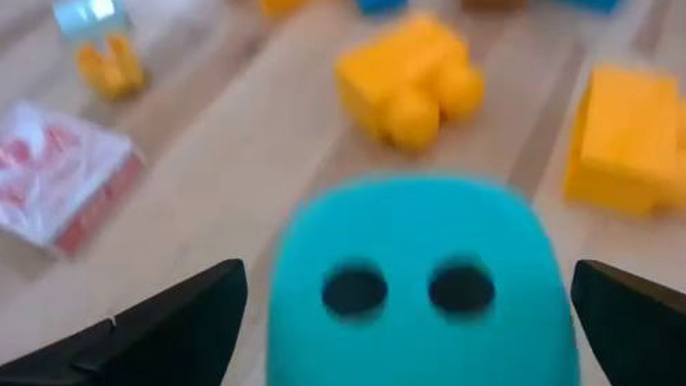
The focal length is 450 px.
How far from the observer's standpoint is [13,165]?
0.250 m

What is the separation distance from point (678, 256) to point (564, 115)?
0.294ft

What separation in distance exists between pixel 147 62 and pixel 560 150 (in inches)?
10.45

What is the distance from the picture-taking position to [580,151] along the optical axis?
191mm

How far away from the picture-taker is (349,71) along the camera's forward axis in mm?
234

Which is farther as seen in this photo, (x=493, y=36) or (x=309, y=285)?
(x=493, y=36)

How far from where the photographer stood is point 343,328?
0.115 meters

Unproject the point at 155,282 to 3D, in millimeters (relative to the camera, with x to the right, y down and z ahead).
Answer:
(-89, 43, 219)

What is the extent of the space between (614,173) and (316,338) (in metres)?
0.148

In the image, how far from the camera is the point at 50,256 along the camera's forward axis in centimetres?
23.7

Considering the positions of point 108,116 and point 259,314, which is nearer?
point 259,314

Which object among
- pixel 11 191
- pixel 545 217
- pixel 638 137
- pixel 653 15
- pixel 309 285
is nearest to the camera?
pixel 309 285

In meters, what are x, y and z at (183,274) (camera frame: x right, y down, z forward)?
(-0.076, 0.039, 0.219)

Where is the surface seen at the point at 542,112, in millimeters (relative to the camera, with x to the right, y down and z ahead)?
(108, -43, 237)

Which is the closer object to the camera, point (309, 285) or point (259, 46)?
point (309, 285)

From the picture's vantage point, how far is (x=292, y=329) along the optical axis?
117mm

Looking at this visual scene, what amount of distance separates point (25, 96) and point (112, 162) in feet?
0.404

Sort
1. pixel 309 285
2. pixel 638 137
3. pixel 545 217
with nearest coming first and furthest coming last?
pixel 309 285 < pixel 638 137 < pixel 545 217

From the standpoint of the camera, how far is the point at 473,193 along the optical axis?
13.0cm

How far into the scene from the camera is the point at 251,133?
261 millimetres

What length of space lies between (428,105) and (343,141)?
0.169ft

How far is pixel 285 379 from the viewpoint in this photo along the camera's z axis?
0.367 feet

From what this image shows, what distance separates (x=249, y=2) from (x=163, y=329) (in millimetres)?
305
